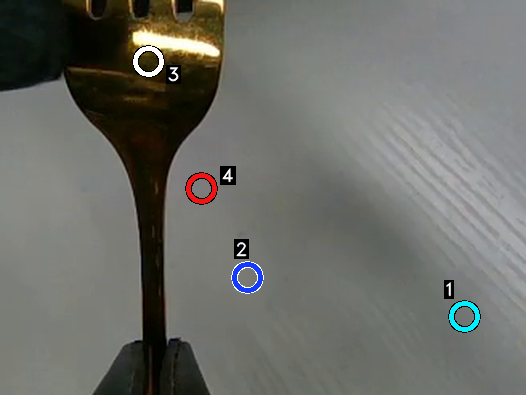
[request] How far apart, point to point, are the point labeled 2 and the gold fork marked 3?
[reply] 19.1 cm.
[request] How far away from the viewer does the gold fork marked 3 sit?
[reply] 10.3 cm.
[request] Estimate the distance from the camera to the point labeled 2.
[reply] 28.5 cm.
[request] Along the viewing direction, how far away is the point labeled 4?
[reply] 31.0 cm.
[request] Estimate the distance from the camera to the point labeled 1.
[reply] 24.1 cm.
